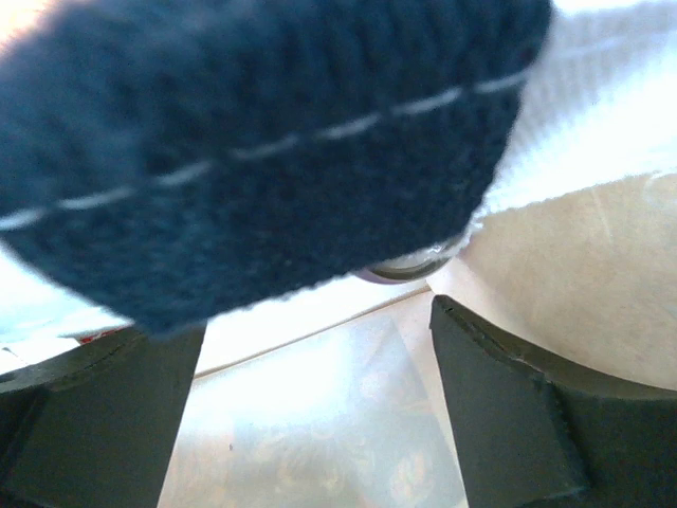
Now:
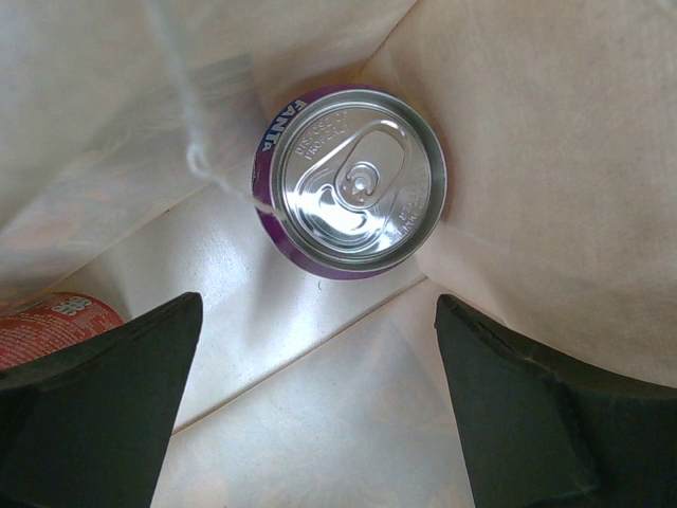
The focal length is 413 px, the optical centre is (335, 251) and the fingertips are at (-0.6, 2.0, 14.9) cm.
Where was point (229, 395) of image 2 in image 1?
[245, 355]
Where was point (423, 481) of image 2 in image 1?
[398, 446]
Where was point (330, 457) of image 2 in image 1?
[325, 420]
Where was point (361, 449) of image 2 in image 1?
[351, 417]
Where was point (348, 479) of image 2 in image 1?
[337, 439]
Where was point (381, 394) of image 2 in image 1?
[375, 377]
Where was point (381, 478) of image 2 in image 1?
[364, 441]
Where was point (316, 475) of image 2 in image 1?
[311, 432]
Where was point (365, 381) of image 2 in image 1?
[363, 365]
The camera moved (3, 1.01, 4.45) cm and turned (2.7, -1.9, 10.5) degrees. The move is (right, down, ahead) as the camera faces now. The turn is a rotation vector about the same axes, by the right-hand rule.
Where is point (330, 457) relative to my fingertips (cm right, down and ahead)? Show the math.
Same point in image 1: (325, 420)
Lens distortion: small
With the camera's turn undone = (325, 420) rotated by (-2.7, 1.9, -10.5) degrees = (372, 441)
Parallax in x = 372 − 330 = 42 px
Pixels from centre = 372 − 335 = 37 px
Depth = (focal length × move right − pixels from centre × move ahead) ÷ parallax = (413 × 3 − 37 × 4.45) ÷ 42 = (1239 − 164.65) ÷ 42 = 1074.35 ÷ 42 = 25.6 cm
Right of the camera ≈ -0.3 cm
Down from the camera ≈ 12.9 cm
From the fingertips = (right, down, depth) − fingertips = (-0.3, 12.9, 25.6) − (-0.6, 2.0, 14.9) = (0.3, 10.9, 10.7) cm
If I closed now, would that point be between the fingertips? no
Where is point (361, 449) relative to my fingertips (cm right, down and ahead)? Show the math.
Same point in image 1: (351, 417)
Lens distortion: small
With the camera's turn undone = (351, 417) rotated by (-2.7, 1.9, -10.5) degrees = (398, 433)
Parallax in x = 398 − 361 = 37 px
Pixels from centre = 398 − 335 = 63 px
Depth = (focal length × move right − pixels from centre × move ahead) ÷ parallax = (413 × 3 − 63 × 4.45) ÷ 37 = (1239 − 280.35) ÷ 37 = 958.65 ÷ 37 = 25.9 cm
Right of the camera = (x − centre x) × depth ÷ focal length = (361 − 335) × 25.9 ÷ 413 = 1.6 cm
Down from the camera = (y − centre y) × depth ÷ focal length = (449 − 251) × 25.9 ÷ 413 = 12.4 cm
From the fingertips = (right, down, depth) − fingertips = (1.6, 12.4, 25.9) − (-0.6, 2.0, 14.9) = (2.2, 10.4, 11.0) cm
If I closed now, would that point be between the fingertips? no
